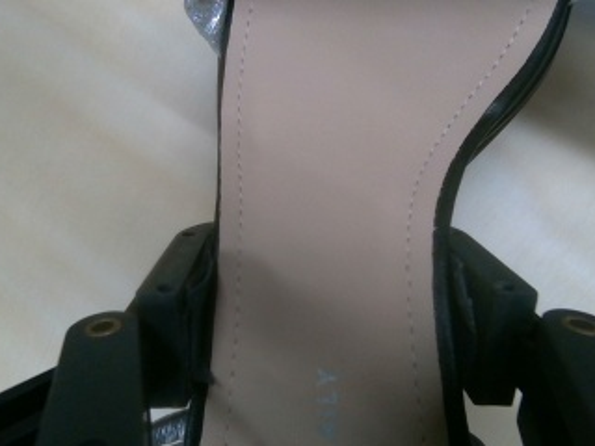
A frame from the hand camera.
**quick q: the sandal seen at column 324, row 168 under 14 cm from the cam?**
Yes.

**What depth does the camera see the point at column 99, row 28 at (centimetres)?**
16.9 cm.

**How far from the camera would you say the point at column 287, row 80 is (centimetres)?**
9.5 cm.

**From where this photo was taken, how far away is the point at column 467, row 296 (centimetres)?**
7.9 cm.

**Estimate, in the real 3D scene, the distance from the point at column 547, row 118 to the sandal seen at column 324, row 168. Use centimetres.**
9.4 cm.

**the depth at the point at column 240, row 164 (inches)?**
3.7 in.

